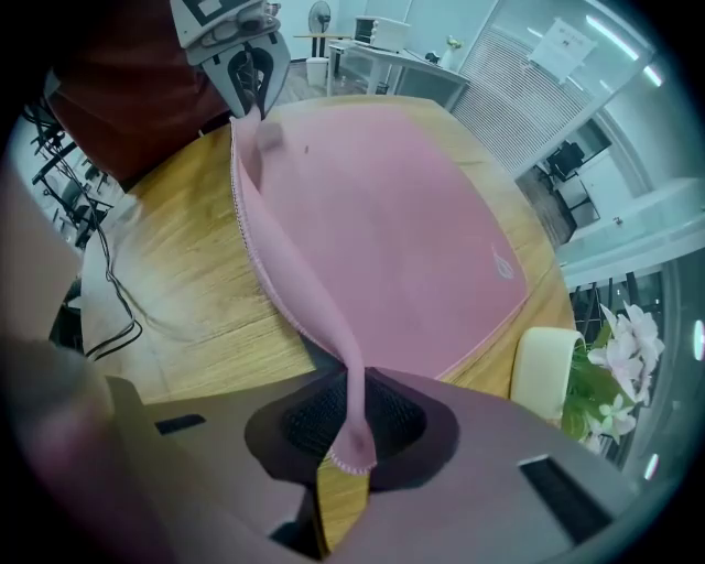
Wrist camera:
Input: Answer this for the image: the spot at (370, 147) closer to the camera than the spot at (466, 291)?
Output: No.
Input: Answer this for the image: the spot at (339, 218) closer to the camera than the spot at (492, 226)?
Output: Yes.
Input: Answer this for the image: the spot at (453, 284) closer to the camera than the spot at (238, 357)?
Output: No.
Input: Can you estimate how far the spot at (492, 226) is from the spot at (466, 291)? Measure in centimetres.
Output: 13.3
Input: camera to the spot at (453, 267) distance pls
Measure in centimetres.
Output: 18.4
